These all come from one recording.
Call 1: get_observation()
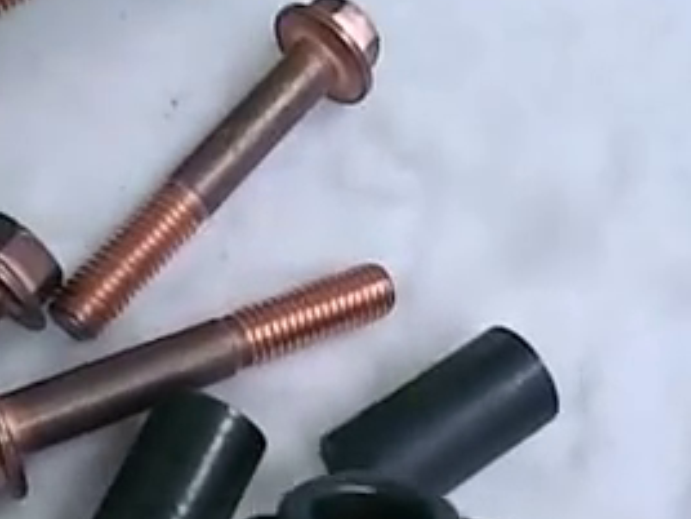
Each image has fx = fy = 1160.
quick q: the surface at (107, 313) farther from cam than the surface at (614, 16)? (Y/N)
N
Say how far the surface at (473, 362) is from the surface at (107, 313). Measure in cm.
roughly 5.8 centimeters
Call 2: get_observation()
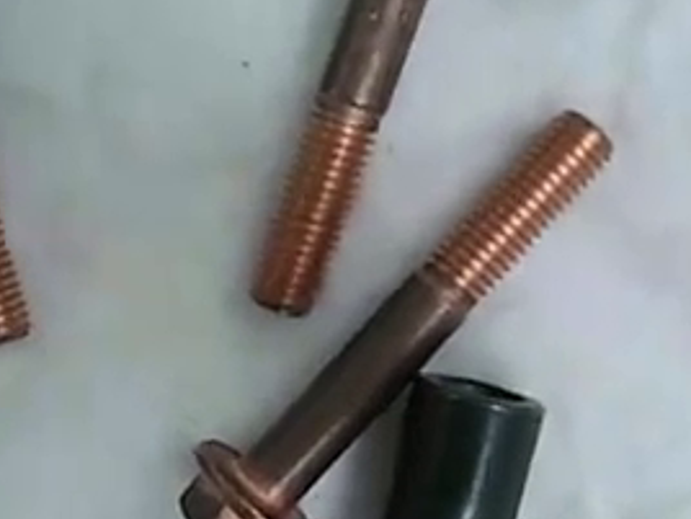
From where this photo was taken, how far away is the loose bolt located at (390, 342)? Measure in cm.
roughly 15.4 centimeters
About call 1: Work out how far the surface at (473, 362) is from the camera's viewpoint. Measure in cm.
roughly 17.9 centimeters
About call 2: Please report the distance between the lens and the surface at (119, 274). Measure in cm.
roughly 16.7 centimeters
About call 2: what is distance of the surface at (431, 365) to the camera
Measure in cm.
roughly 16.2 centimeters
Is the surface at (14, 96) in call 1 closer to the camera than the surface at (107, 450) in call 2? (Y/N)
N
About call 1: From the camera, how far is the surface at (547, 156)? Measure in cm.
roughly 21.8 centimeters
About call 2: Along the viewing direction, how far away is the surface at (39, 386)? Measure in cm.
roughly 16.9 centimeters
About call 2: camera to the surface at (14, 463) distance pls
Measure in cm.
roughly 17.0 centimeters
